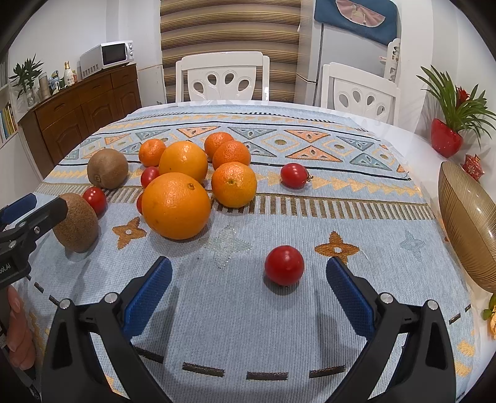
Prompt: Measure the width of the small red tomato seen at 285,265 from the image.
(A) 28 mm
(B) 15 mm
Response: A

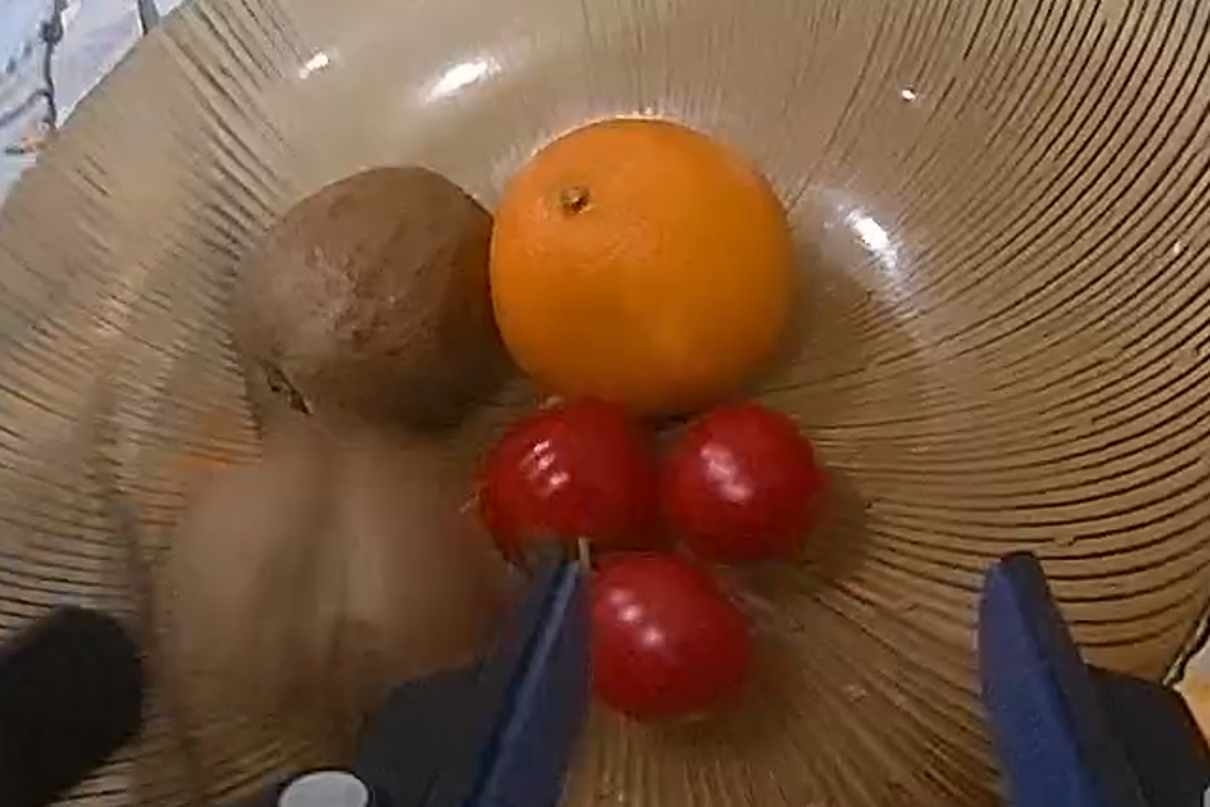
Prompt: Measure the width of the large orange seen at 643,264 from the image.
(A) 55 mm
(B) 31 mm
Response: A

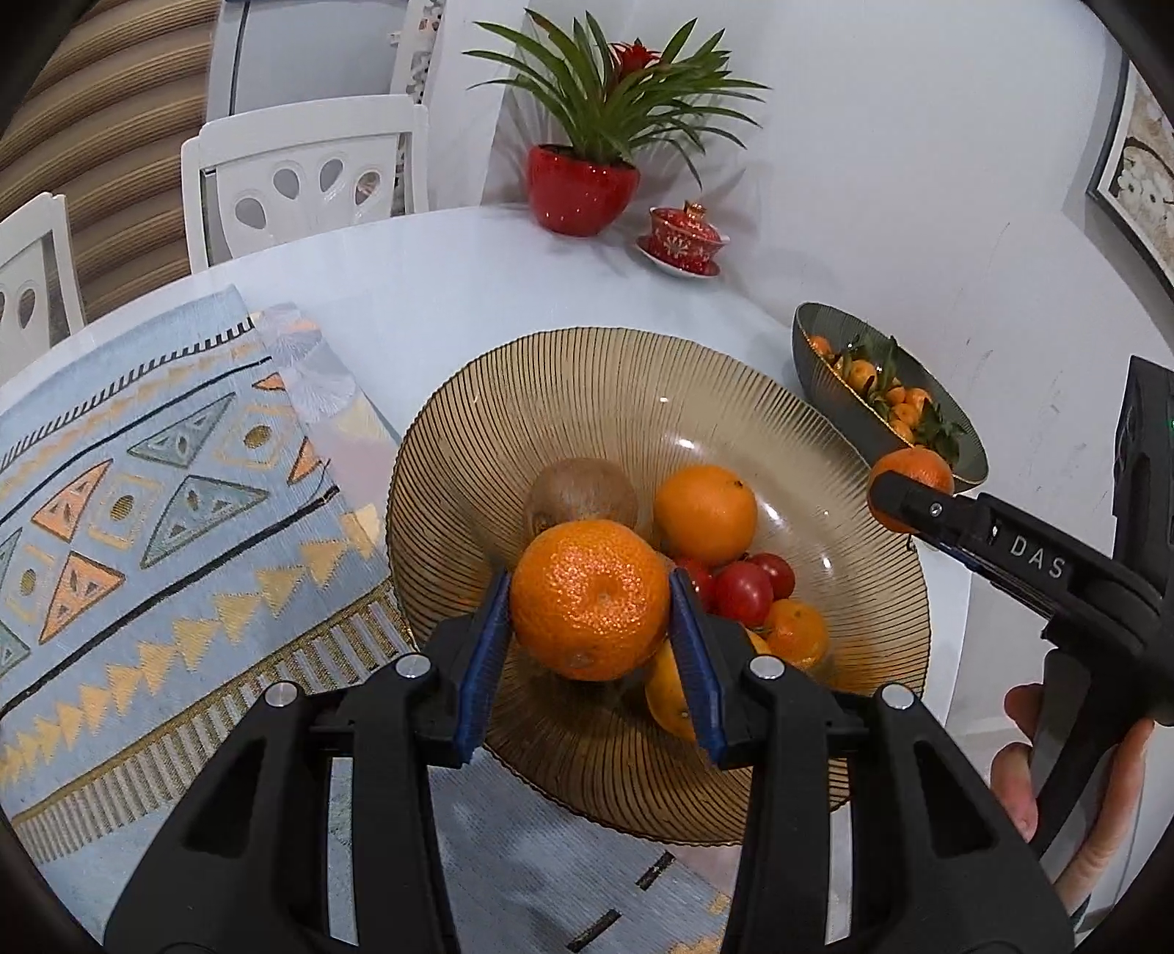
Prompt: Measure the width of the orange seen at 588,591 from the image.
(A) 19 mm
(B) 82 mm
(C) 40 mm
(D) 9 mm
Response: C

